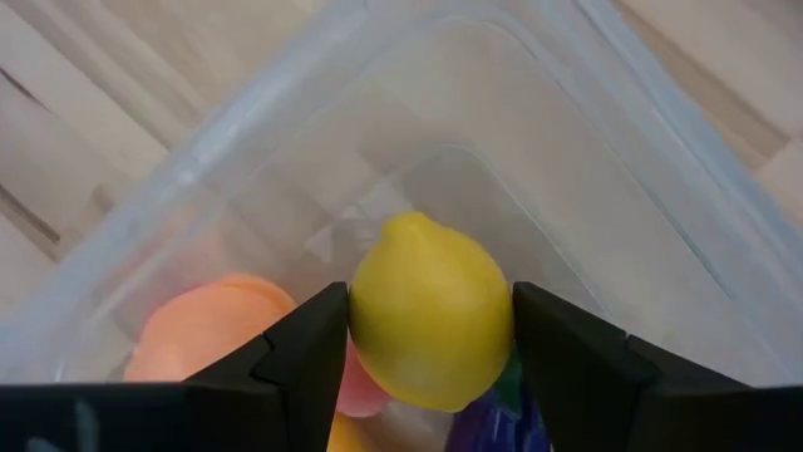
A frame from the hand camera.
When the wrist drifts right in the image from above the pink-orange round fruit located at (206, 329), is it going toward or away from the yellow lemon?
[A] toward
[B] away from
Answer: [A] toward
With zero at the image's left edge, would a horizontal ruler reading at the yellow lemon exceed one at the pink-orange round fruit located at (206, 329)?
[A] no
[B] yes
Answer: [B] yes
